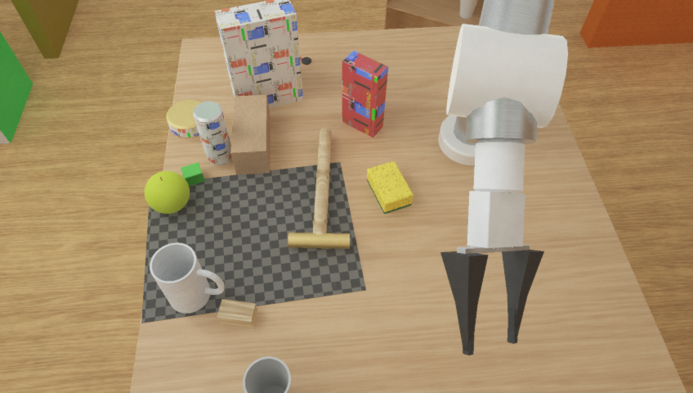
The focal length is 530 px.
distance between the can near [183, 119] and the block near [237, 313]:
0.451 m
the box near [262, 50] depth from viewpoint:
1.045 m
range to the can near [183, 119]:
1.104 m
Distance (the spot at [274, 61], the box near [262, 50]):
0.040 m
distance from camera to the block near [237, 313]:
0.867 m
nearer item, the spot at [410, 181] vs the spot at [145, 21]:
The spot at [410, 181]
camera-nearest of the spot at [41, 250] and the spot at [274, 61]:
The spot at [274, 61]
